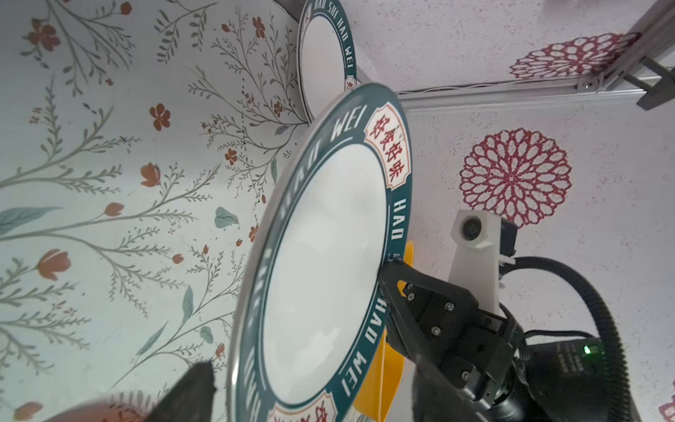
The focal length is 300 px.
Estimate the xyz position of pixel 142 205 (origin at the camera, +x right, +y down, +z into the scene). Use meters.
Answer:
(-0.137, -0.004, 0.196)

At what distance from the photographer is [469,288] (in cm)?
26.8

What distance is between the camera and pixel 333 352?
0.18 meters

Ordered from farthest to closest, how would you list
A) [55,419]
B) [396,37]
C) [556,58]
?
[556,58], [396,37], [55,419]

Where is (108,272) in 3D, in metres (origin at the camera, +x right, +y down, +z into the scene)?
(-0.149, 0.038, 0.179)

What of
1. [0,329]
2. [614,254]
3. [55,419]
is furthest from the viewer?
[614,254]

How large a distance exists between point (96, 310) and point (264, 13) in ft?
0.94

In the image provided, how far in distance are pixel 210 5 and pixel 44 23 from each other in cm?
12.4

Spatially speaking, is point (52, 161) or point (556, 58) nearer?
point (52, 161)

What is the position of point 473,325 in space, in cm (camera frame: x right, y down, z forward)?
(10.2, 8.2, 23.6)

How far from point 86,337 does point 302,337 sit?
14.1 cm

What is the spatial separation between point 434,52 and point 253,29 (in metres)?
0.38

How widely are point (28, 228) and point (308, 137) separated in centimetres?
16.1

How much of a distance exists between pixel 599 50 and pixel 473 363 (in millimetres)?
565

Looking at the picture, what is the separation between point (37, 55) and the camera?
13.8cm

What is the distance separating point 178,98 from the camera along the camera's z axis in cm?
21.4

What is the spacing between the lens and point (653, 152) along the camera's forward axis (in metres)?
0.62

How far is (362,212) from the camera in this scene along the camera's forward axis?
0.18 m

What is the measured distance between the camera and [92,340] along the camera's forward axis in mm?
174

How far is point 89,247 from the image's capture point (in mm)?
168

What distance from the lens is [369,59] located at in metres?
0.58

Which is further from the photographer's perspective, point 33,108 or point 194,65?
point 194,65
